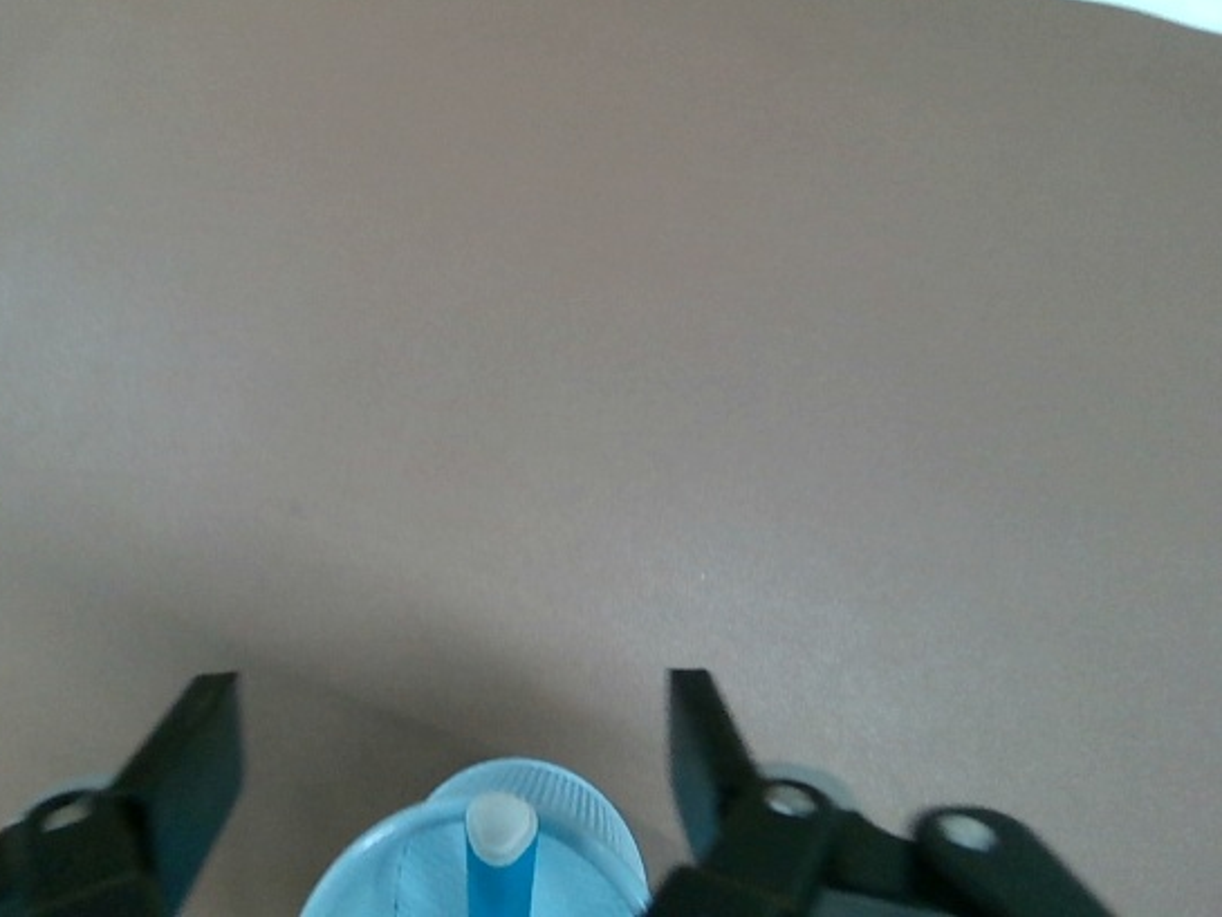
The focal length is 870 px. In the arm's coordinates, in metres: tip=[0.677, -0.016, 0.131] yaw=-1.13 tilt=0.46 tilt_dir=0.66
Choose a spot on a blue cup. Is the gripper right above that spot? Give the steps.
Blue cup: pixel (584, 839)
Spot straight below the gripper: (521, 688)
Gap right in the picture ≈ 0.022 m
Gap up in the picture ≈ -0.036 m
Picture right, in the arm's axes = (cos(yaw), sin(yaw)) = (cos(-1.13), sin(-1.13)) = (0.427, -0.904)
Picture up, in the arm's axes = (-sin(yaw), cos(yaw)) = (0.904, 0.427)
Move = gap right × picture right + gap up × picture up = 0.022 × (0.427, -0.904) + (-0.036) × (0.904, 0.427) = (-0.023, -0.035) m
New position = tip + move = (0.677, -0.016) + (-0.023, -0.035) = (0.654, -0.051) m
Distance to move = √((-0.023)² + (-0.035)²) = 0.042 m
Lined up (within 0.02 m)? 0.042 ≥ 0.02, so no
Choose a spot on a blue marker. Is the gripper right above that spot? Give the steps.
Blue marker: pixel (498, 866)
Spot straight below the gripper: (521, 688)
Gap right in the picture ≈ 0.005 m, ignoring height (the point only appears left of the landing spot because of the viewpoint)
Gap up in the picture ≈ -0.033 m
Picture right, in the arm's axes = (cos(yaw), sin(yaw)) = (cos(-1.13), sin(-1.13)) = (0.427, -0.904)
Picture up, in the arm's axes = (-sin(yaw), cos(yaw)) = (0.904, 0.427)
Move = gap right × picture right + gap up × picture up = 0.005 × (0.427, -0.904) + (-0.033) × (0.904, 0.427) = (-0.028, -0.019) m
New position = tip + move = (0.677, -0.016) + (-0.028, -0.019) = (0.649, -0.035) m
Distance to move = √((-0.028)² + (-0.019)²) = 0.034 m
Lined up (within 0.02 m)? 0.034 ≥ 0.02, so no
